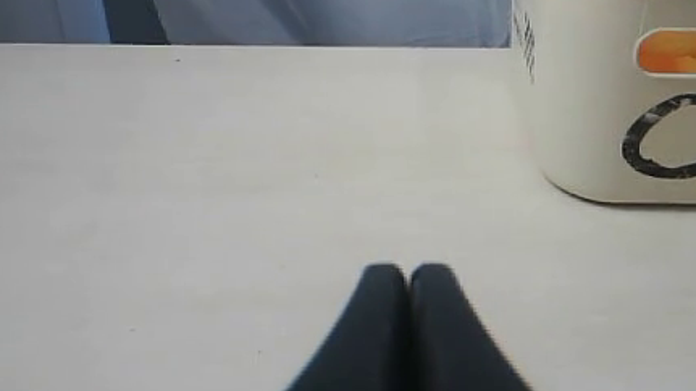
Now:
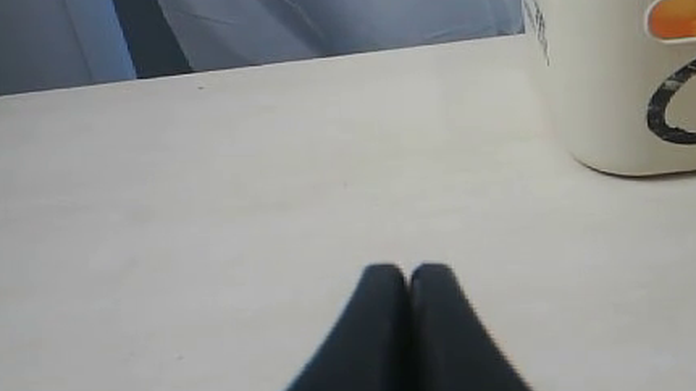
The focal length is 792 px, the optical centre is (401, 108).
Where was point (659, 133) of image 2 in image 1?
[632, 163]
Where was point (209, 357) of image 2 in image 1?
[161, 333]
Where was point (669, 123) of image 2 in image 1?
[643, 155]
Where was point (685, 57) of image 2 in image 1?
[668, 92]
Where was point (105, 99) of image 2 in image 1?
[79, 59]
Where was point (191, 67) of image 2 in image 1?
[167, 38]
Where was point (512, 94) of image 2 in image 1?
[491, 106]
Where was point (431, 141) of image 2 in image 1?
[407, 143]
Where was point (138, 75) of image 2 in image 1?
[112, 39]
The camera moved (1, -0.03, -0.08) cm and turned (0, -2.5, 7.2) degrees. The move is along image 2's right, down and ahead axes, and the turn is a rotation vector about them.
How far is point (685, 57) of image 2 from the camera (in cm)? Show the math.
Match in image 1: (668, 92)
Lens distortion: small
Corrected for the turn = (668, 92) rotated by (0, 2.5, -7.2) degrees = (703, 56)
Disparity in x = 703 - 685 = 18 px
Pixels from centre = 703 - 401 = 302 px
Depth = (focal length * move right - pixels from centre * move ahead) / disparity = (792 * 1 - 302 * (-0.08)) / 18 = (792 - (-24.16)) / 18 = 816.16 / 18 = 45.3 cm
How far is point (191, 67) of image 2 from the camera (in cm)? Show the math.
Match in image 1: (167, 38)
Lens distortion: small
Corrected for the turn = (167, 38) rotated by (0, 2.5, -7.2) degrees = (197, 66)
Disparity in x = 197 - 191 = 6 px, too small to triangulate
Estimated depth ~ 101.7 cm
